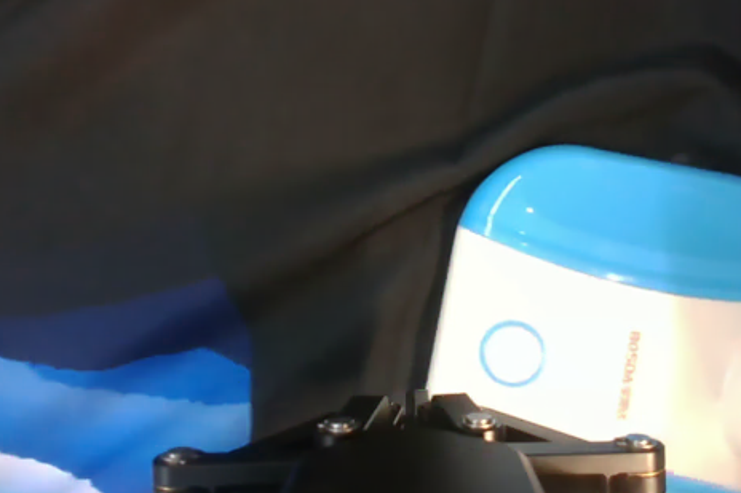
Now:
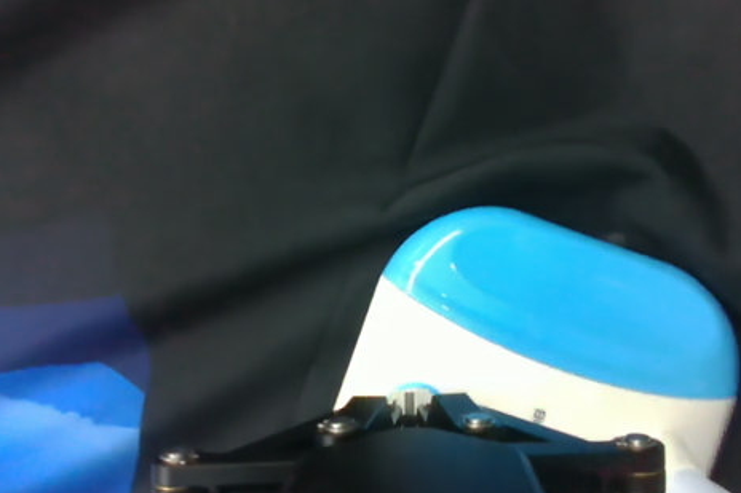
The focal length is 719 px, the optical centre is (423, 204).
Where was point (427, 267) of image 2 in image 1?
[501, 210]
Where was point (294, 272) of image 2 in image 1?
[374, 234]
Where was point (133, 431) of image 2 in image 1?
[244, 408]
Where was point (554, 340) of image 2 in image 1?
[638, 262]
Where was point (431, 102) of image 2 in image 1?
[482, 53]
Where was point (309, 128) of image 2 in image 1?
[368, 94]
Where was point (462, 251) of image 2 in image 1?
[534, 191]
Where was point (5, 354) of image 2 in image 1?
[112, 350]
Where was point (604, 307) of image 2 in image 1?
[681, 224]
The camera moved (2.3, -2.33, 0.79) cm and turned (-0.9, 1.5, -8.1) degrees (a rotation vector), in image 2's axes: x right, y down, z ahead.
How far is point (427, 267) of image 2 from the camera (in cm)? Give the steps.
In image 1: (501, 210)
Lens distortion: small
Corrected for the turn = (501, 210) rotated by (0.9, -1.5, 8.1) degrees = (481, 208)
Parallax in y = 208 - 267 = -59 px
Pixels from centre = 208 - 204 = 4 px
Depth = (focal length · move down - pixels from centre · move ahead) / parallax = (719 · (-2.33) - 4 · 0.79) / (-59) = (-1675.27 - 3.16) / (-59) = -1678.43 / (-59) = 28.4 cm
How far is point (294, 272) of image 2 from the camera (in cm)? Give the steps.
In image 1: (374, 234)
Lens distortion: small
Corrected for the turn = (374, 234) rotated by (0.9, -1.5, 8.1) degrees = (352, 214)
Parallax in x = 352 - 294 = 58 px
Pixels from centre = 352 - 423 = -71 px
Depth = (focal length · move right - pixels from centre · move ahead) / parallax = (719 · 2.3 - (-71) · 0.79) / 58 = (1653.7 - (-56.09)) / 58 = 1709.79 / 58 = 29.5 cm
